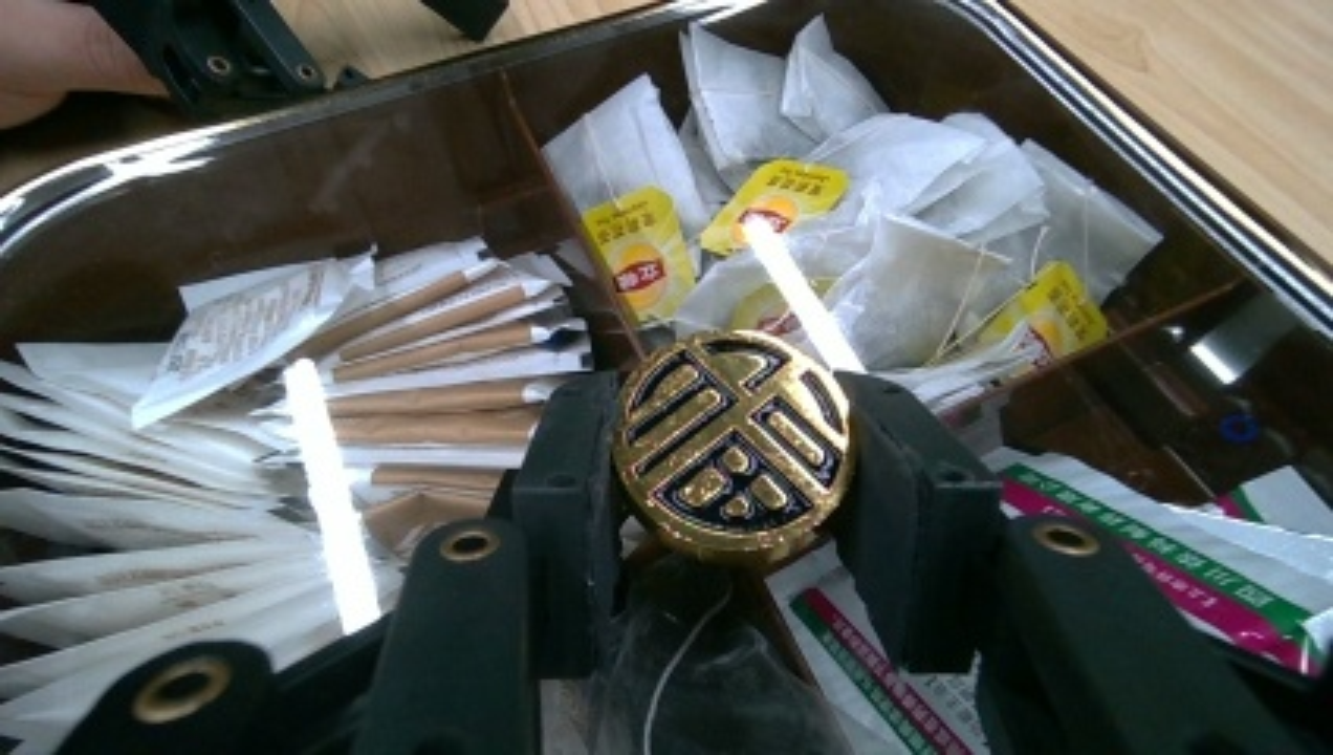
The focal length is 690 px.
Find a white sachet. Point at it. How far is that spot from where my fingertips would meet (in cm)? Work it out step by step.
Where the fingertips would meet: pixel (719, 417), depth ≈ 11.2 cm
White sachet: pixel (617, 152), depth ≈ 17.5 cm
Forward = object depth - fingertip depth = 17.5 - 11.2 = 6.3 cm
Right of the fingertips ≈ -2.1 cm
Down from the fingertips ≈ -6.4 cm
Straight-line distance = √(forward² + right² + down²) = √(6.3² + (-2.1)² + (-6.4)²) = 9.2 cm
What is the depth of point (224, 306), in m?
0.163
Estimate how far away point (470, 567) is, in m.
0.065
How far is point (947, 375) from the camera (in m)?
0.133
